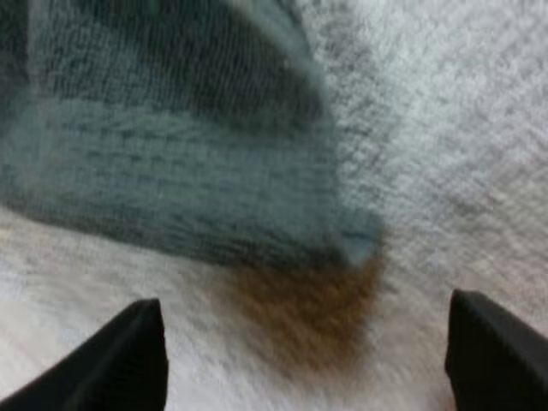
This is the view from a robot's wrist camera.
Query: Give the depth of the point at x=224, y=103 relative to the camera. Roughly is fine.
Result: 15 cm
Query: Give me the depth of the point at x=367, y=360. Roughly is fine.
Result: 15 cm
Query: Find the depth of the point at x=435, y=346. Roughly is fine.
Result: 14 cm
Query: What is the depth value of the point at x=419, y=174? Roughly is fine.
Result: 13 cm
